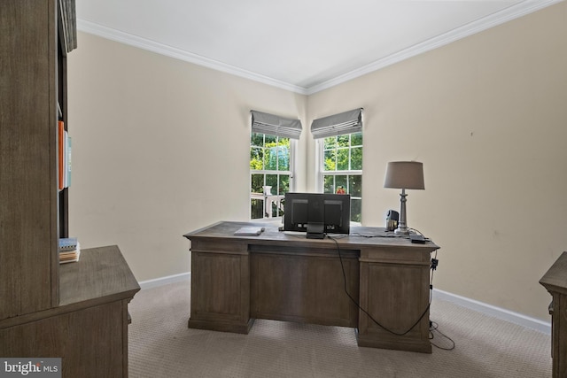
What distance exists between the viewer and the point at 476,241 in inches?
102

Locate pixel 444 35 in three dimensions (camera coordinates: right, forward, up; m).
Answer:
(1.64, 2.76, 1.57)

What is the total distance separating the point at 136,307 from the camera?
2.57 m

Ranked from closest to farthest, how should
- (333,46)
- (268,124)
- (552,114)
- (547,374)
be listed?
(547,374) < (552,114) < (333,46) < (268,124)

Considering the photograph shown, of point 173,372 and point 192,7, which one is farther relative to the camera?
point 192,7

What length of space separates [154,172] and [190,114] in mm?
816

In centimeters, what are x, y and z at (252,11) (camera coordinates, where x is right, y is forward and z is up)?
(-27, 241, 158)

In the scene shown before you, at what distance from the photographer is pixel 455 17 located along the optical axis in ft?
8.18

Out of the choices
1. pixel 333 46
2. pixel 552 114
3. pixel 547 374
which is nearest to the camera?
pixel 547 374

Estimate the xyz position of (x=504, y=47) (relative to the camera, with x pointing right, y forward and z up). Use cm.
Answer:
(197, 241, 126)

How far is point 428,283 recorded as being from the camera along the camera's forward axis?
75.5 inches

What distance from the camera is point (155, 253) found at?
3.10 meters

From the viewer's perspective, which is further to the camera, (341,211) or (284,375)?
(341,211)

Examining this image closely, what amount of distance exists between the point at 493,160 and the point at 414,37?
4.87ft

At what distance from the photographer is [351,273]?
2109 mm

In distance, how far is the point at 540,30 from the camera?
87.4 inches

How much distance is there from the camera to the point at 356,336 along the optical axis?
2084 mm

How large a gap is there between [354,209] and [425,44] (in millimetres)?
2128

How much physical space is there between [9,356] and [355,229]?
224 cm

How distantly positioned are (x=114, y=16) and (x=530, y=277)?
434 centimetres

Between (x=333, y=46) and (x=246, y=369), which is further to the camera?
(x=333, y=46)

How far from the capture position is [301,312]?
2.18 m

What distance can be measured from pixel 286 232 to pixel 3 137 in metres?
1.79
